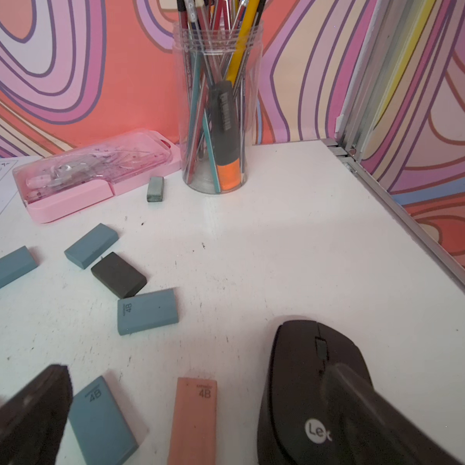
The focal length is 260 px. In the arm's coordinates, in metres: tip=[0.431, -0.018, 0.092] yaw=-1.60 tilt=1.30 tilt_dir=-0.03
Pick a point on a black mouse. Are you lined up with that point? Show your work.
Black mouse: at (305, 362)
Where the gripper would land if lowered straight down: (207, 440)
Gap right in the picture ≈ 0.059 m
Gap up in the picture ≈ 0.031 m
Picture right, in the arm's axes = (cos(yaw), sin(yaw)) = (cos(-1.60), sin(-1.60)) = (-0.029, -1.000)
Picture up, in the arm's axes = (-sin(yaw), cos(yaw)) = (1.000, -0.029)
Move = gap right × picture right + gap up × picture up = 0.059 × (-0.029, -1.000) + 0.031 × (1.000, -0.029) = (0.029, -0.060) m
Target = tip + move = (0.431, -0.018) + (0.029, -0.060) = (0.460, -0.078) m
Distance to move = √(0.029² + (-0.060)²) = 0.067 m
Lined up (within 0.02 m)? 0.067 ≥ 0.02, so no
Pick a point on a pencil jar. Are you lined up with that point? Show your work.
Pencil jar: at (216, 121)
Where the gripper would land if lowered straight down: (207, 440)
Gap right in the picture ≈ 0.009 m
Gap up in the picture ≈ 0.243 m
Picture right, in the arm's axes = (cos(yaw), sin(yaw)) = (cos(-1.60), sin(-1.60)) = (-0.029, -1.000)
Picture up, in the arm's axes = (-sin(yaw), cos(yaw)) = (1.000, -0.029)
Move = gap right × picture right + gap up × picture up = 0.009 × (-0.029, -1.000) + 0.243 × (1.000, -0.029) = (0.243, -0.016) m
Target = tip + move = (0.431, -0.018) + (0.243, -0.016) = (0.674, -0.034) m
Distance to move = √(0.243² + (-0.016)²) = 0.244 m
Lined up (within 0.02 m)? 0.244 ≥ 0.02, so no
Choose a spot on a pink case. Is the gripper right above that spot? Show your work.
Pink case: at (92, 176)
Where the gripper would land if lowered straight down: (207, 440)
Gap right in the picture ≈ -0.142 m
Gap up in the picture ≈ 0.243 m
Picture right, in the arm's axes = (cos(yaw), sin(yaw)) = (cos(-1.60), sin(-1.60)) = (-0.029, -1.000)
Picture up, in the arm's axes = (-sin(yaw), cos(yaw)) = (1.000, -0.029)
Move = gap right × picture right + gap up × picture up = -0.142 × (-0.029, -1.000) + 0.243 × (1.000, -0.029) = (0.247, 0.135) m
Target = tip + move = (0.431, -0.018) + (0.247, 0.135) = (0.678, 0.117) m
Distance to move = √(0.247² + 0.135²) = 0.281 m
Lined up (within 0.02 m)? 0.281 ≥ 0.02, so no
